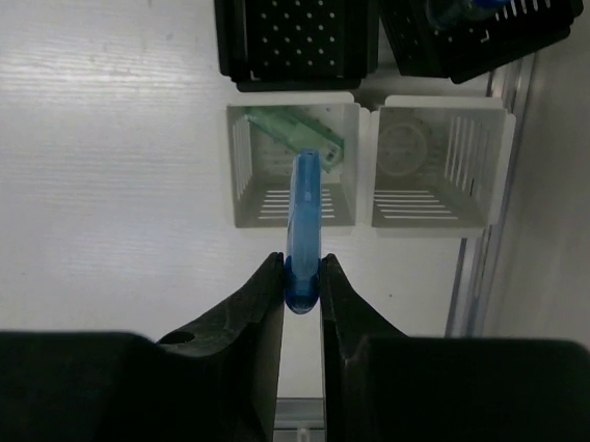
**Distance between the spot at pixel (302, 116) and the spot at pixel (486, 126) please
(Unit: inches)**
5.4 in

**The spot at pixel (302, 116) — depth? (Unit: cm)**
32.2 cm

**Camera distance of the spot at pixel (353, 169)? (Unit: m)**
0.257 m

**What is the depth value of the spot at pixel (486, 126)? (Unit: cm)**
24.9 cm

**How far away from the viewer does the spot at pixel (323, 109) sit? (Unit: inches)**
12.8 in

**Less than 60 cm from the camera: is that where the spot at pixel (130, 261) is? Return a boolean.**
true

